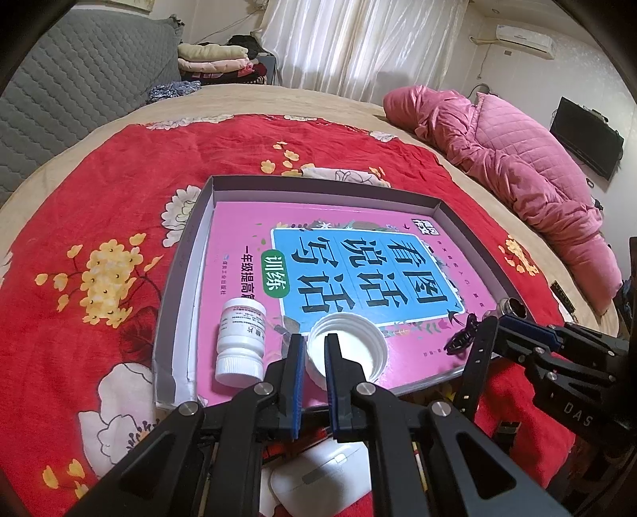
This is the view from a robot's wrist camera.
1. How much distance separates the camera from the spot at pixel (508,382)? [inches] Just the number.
6.3
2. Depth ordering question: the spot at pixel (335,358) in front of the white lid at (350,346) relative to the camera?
Yes
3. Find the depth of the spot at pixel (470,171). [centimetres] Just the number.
62.7
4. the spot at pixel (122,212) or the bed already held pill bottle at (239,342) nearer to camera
bed already held pill bottle at (239,342)
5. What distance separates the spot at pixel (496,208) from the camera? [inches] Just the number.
19.9
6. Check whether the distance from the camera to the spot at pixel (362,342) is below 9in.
Yes
